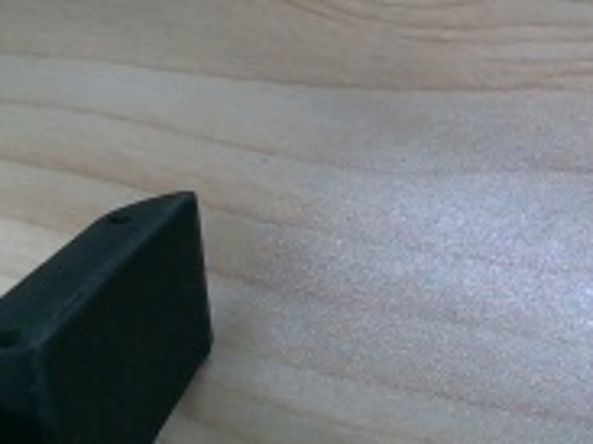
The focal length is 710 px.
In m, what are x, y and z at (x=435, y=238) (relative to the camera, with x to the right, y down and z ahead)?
(0.013, 0.002, 0.066)

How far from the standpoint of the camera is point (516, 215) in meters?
0.065

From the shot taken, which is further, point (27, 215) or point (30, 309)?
point (27, 215)

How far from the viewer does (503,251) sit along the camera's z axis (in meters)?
0.064

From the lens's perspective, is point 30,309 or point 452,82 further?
point 452,82

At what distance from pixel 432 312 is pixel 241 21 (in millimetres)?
40

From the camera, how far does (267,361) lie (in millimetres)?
63

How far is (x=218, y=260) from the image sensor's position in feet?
0.225

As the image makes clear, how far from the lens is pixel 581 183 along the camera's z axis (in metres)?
0.066

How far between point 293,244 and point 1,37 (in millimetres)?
43

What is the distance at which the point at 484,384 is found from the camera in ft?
0.194

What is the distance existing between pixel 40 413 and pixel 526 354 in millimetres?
38

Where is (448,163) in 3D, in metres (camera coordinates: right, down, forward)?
(0.015, -0.006, 0.069)

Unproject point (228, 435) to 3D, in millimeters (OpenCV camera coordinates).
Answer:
(-5, 18, 61)

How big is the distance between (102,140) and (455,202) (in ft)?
0.120

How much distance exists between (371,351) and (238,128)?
0.027 meters

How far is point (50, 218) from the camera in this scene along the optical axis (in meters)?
0.073

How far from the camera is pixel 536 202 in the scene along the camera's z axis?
66 millimetres

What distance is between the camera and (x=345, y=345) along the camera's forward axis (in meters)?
0.063
